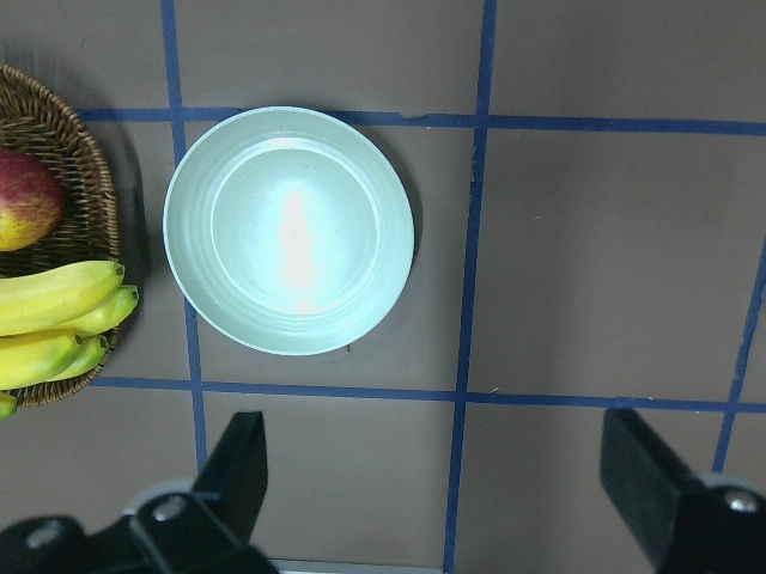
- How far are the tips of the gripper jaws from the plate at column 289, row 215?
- The fingertips are 12.7 inches from the plate at column 289, row 215.
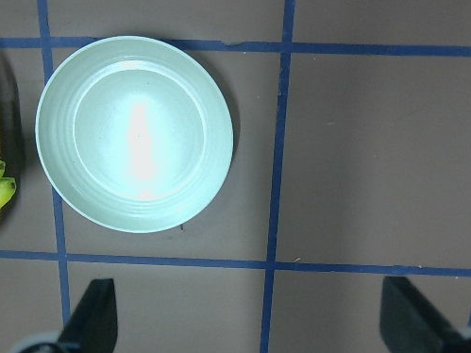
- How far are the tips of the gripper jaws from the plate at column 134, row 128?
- The fingertips are 12.7 inches from the plate at column 134, row 128.
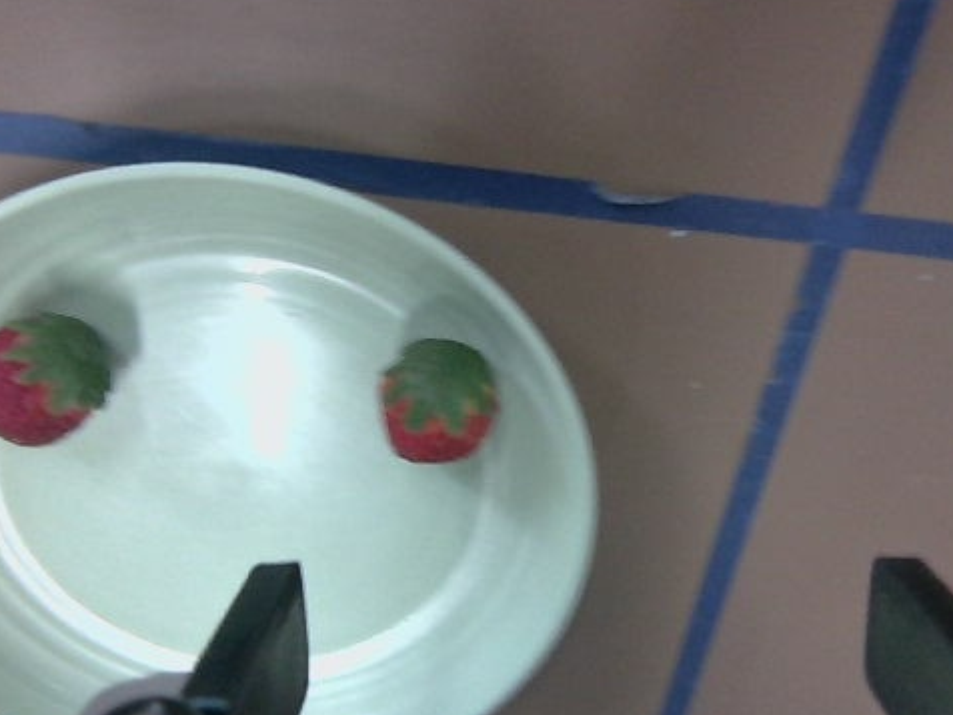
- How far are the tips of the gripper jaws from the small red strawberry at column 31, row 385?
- The fingertips are 5.5 inches from the small red strawberry at column 31, row 385.
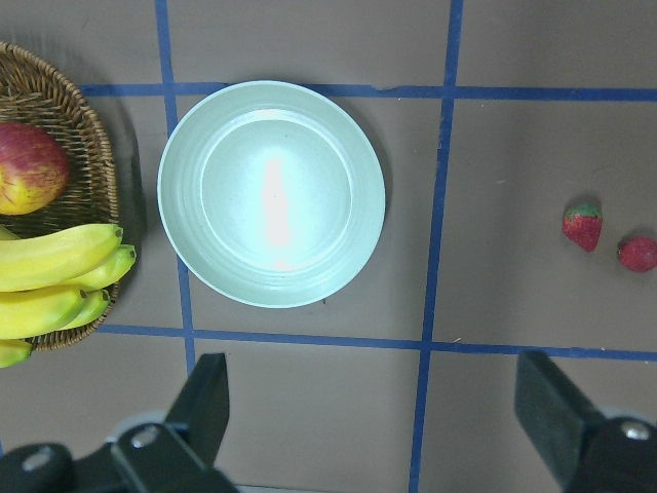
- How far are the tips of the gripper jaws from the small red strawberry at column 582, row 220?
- The fingertips are 12.3 inches from the small red strawberry at column 582, row 220.
